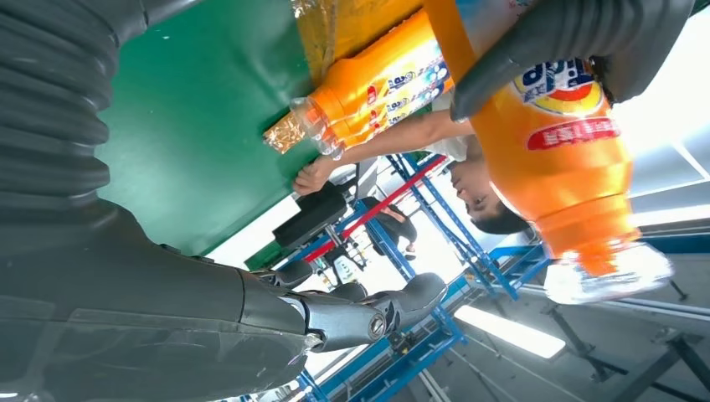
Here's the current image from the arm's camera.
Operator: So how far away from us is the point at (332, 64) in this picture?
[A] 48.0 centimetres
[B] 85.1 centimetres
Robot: [A] 48.0 centimetres
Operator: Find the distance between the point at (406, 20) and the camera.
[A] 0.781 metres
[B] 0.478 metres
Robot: [B] 0.478 metres
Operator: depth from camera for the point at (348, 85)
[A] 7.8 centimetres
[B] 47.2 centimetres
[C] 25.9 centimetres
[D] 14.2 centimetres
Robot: [B] 47.2 centimetres
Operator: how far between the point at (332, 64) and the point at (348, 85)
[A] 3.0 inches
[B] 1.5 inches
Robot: [B] 1.5 inches
